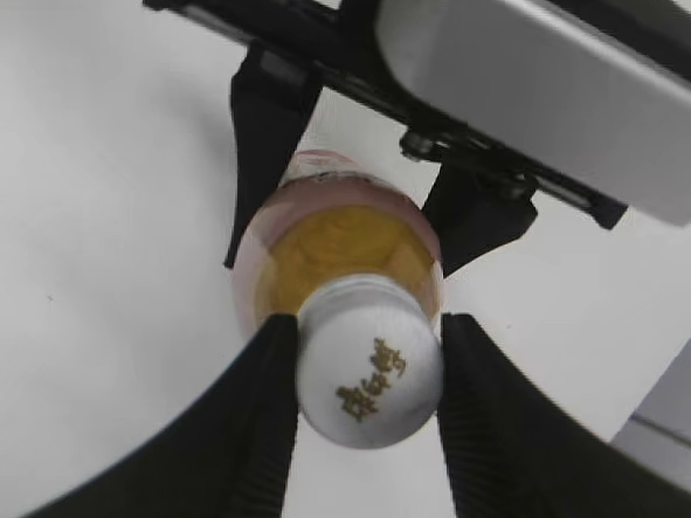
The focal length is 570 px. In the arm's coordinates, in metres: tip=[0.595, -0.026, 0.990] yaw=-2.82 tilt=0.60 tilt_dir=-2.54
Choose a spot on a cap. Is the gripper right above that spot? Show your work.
Cap: pixel (371, 374)
Going straight down, the gripper lands at: (371, 362)
Gap right in the image: about -0.010 m
Gap up in the image: about 0.005 m (measured parallel to the ground, though from here the point appears below the landing spot)
Image right, in the arm's axes = (cos(yaw), sin(yaw)) = (cos(-2.82), sin(-2.82)) = (-0.949, -0.316)
Image up, in the arm's axes = (-sin(yaw), cos(yaw)) = (0.316, -0.949)
Move = gap right * image right + gap up * image up = -0.010 * (-0.949, -0.316) + 0.005 * (0.316, -0.949) = (0.011, -0.002) m
Target = tip + move = (0.595, -0.026) + (0.011, -0.002) = (0.606, -0.028) m
Distance to move = sqrt(0.011^2 + (-0.002)^2) = 0.011 m
Lined up (within 0.02 m)? 0.011 < 0.02, so yes
